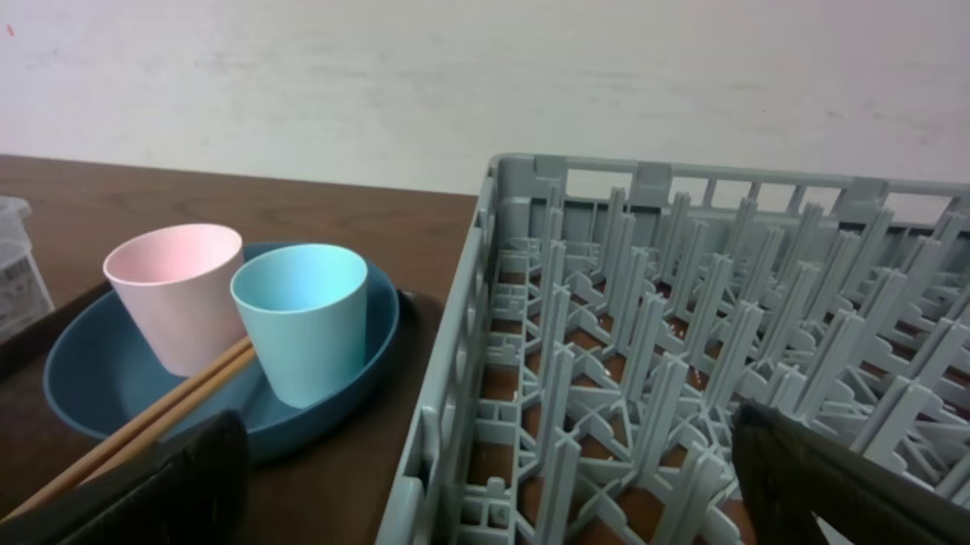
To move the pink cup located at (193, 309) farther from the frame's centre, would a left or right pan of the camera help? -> right
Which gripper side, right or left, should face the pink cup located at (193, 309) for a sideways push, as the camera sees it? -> left
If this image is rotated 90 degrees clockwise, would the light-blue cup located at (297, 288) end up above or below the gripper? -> above
